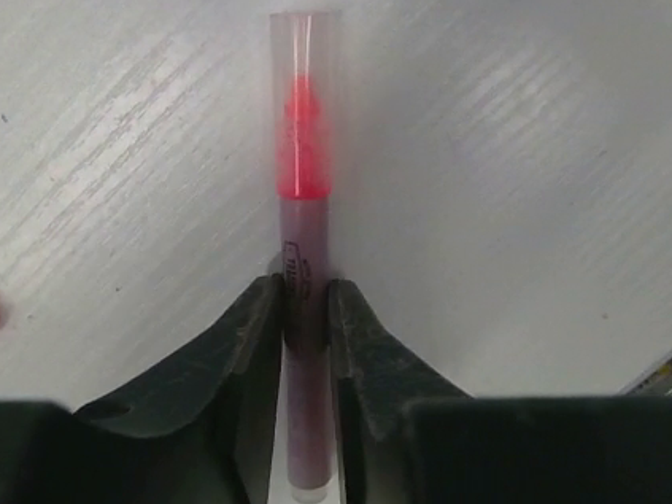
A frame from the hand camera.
Input: Does the camera see the point at [370, 361] at a greater distance than the point at [532, 236]? Return a boolean.
Output: False
Input: If I'm looking through this camera, how far away is the pink pen located at [301, 372]? A rough figure will do.
Output: About 15 cm.
Input: Need depth of the point at [428, 237] from the camera. A rough figure will do.
Output: About 15 cm.
